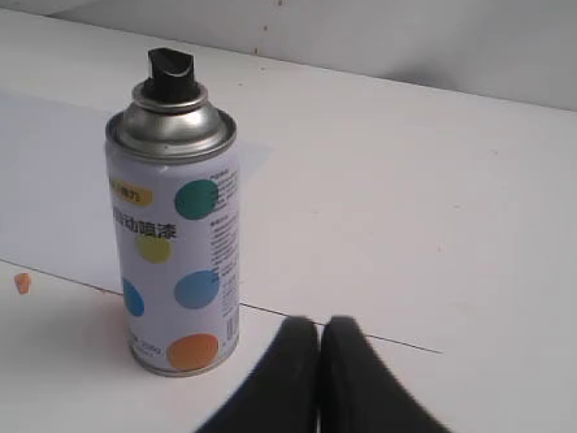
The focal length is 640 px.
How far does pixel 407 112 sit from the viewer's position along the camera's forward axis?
645 mm

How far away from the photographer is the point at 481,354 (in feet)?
1.206

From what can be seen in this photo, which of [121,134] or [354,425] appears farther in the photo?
[121,134]

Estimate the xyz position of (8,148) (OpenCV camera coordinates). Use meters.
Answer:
(-0.230, -0.056, 0.539)

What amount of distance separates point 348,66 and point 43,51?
0.342m

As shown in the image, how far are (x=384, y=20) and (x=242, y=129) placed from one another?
0.215 metres

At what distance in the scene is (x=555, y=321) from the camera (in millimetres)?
394

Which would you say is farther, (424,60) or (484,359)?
(424,60)

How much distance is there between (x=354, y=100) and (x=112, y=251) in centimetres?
33.0

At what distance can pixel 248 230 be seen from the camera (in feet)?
1.507

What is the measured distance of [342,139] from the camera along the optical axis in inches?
23.16

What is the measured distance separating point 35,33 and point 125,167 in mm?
586

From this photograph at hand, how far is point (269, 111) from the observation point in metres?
0.631

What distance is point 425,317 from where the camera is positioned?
0.391 m

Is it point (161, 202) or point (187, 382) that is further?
point (187, 382)

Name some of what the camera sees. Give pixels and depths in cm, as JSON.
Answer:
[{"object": "can", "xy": [174, 250], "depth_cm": 29.6}]

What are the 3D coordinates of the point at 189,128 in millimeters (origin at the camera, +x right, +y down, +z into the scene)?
(-42, -38, 275)

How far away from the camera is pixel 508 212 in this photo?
49.7 cm
